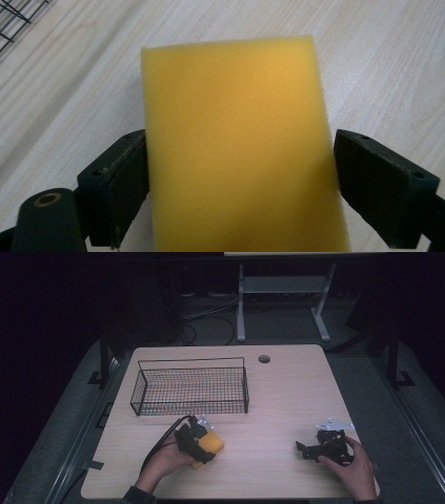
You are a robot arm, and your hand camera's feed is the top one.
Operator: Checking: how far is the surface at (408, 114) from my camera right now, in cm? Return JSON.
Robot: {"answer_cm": 12.5}
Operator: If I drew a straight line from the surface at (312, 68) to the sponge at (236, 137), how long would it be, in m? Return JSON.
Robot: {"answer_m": 0.048}
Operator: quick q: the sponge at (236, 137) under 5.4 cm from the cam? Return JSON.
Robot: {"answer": false}
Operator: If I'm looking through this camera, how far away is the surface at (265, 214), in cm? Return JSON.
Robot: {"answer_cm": 7.4}
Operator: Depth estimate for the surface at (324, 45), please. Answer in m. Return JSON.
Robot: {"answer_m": 0.125}
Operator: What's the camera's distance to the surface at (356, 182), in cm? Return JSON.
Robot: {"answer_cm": 8.1}
